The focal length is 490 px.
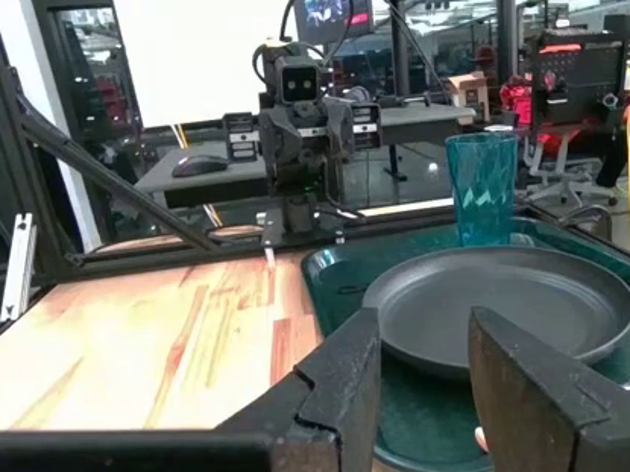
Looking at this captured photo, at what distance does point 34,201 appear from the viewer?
2.378 feet

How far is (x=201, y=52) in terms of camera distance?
3179mm

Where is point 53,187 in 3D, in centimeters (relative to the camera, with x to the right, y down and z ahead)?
(-37.6, -7.1, 77.0)

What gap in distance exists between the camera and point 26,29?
3.481 meters

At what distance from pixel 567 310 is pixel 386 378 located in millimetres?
202

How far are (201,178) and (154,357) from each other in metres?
0.644

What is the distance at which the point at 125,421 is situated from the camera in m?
0.423

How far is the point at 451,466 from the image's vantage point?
0.290 meters

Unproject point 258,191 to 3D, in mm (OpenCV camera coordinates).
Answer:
(-119, -96, 1104)

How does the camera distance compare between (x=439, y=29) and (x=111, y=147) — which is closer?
(x=439, y=29)

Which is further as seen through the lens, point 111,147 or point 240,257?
point 111,147

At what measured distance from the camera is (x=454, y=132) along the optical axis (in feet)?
3.706

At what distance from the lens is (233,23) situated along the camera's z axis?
3.140 meters

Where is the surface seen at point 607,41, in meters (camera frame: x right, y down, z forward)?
(1.326, -0.886, 2.052)

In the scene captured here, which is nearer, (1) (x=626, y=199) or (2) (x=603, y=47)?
(2) (x=603, y=47)

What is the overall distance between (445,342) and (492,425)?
378 mm

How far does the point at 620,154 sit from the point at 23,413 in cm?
284.6

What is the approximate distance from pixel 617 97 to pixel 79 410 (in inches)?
97.19

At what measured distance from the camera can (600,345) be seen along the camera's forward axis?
1.240 feet

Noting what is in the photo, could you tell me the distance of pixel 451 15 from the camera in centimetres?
327.2

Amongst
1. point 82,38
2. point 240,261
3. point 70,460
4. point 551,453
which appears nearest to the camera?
point 70,460

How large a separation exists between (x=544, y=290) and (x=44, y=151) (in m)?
0.703

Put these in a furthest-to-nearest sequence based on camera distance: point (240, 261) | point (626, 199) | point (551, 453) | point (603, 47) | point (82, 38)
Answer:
point (82, 38) → point (626, 199) → point (603, 47) → point (240, 261) → point (551, 453)
